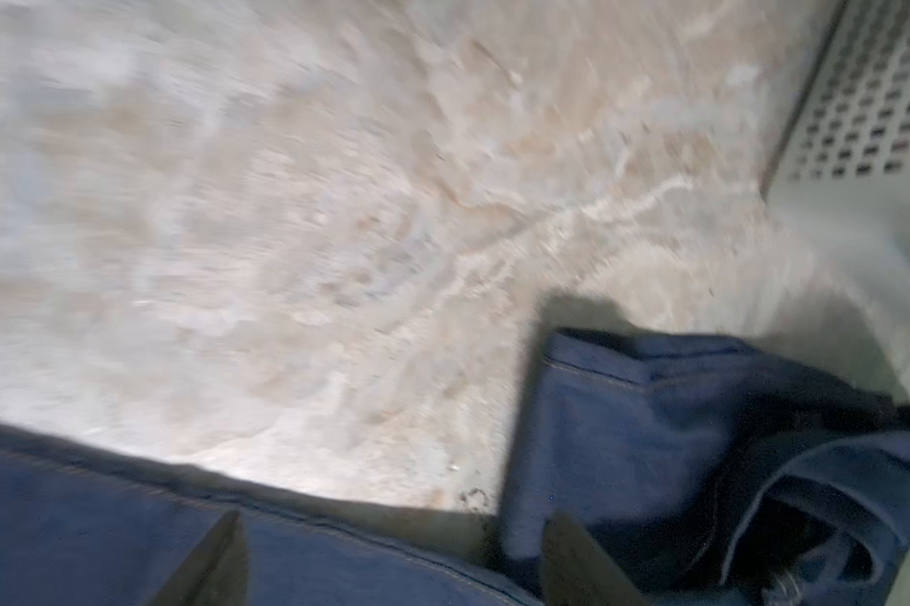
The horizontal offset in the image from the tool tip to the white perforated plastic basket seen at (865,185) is 25.0 centimetres right.
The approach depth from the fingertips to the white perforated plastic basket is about 18.4 centimetres.
